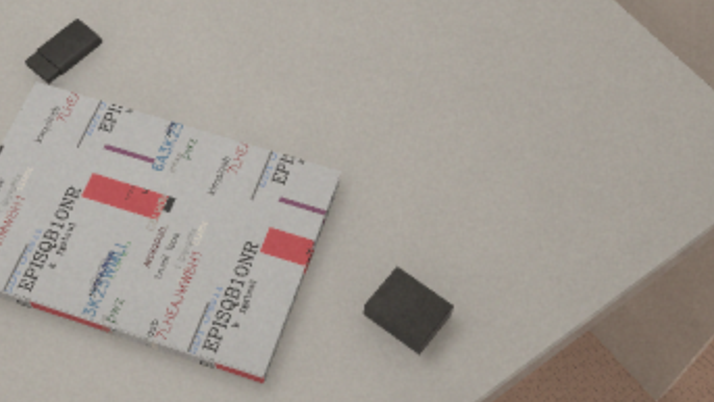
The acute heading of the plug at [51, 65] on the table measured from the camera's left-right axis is 49 deg.
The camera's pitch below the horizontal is 61 deg.
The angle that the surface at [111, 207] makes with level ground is 0 deg.
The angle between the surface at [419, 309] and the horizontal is 0 deg.
